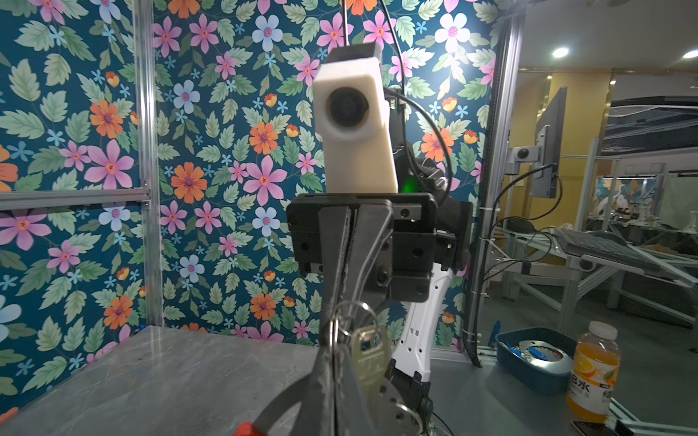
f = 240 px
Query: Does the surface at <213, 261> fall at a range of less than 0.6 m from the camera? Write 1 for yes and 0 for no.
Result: 0
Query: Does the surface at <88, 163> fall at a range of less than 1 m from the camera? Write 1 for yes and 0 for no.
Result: 1
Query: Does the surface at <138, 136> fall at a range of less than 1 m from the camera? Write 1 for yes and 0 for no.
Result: 1
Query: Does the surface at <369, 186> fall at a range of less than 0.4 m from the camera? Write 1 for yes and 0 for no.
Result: 1
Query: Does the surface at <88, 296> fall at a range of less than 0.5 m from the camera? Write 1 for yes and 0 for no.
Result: 0
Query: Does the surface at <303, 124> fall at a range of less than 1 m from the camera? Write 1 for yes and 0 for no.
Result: 1
